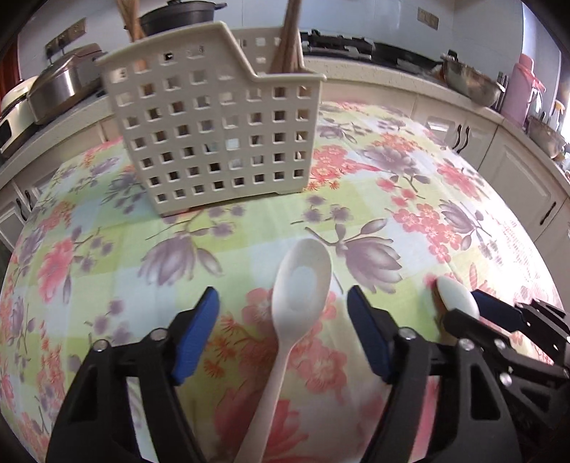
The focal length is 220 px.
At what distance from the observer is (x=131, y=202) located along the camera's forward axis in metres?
0.20

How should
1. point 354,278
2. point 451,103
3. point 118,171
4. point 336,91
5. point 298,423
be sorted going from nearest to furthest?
point 298,423
point 354,278
point 118,171
point 336,91
point 451,103

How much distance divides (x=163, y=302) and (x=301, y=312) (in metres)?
0.09

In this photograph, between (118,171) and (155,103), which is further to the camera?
(118,171)

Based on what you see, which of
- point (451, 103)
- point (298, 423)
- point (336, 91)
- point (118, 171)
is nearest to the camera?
point (298, 423)

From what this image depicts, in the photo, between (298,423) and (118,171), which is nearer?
(298,423)

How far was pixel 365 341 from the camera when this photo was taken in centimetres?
8.7

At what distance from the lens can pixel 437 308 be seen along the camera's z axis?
0.431 feet

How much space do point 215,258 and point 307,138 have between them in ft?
0.37

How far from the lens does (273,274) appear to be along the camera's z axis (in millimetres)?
150

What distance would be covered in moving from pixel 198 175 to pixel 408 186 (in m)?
0.22

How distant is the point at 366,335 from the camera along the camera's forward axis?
0.09m

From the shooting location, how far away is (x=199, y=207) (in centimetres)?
19.1

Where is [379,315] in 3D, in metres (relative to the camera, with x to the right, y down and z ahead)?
(0.042, 0.037, 0.087)

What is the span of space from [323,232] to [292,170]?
0.188 feet

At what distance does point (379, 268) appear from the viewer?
155mm

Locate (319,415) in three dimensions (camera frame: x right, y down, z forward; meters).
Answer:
(0.020, 0.103, 0.091)

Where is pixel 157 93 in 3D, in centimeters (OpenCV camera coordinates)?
(-7.9, -8.6, 10.1)

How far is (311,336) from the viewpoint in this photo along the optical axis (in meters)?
0.12

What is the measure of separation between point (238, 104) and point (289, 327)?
0.467ft

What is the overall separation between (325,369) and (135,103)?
0.20 m

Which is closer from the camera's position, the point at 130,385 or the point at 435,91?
the point at 130,385

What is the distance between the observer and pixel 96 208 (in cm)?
19.3
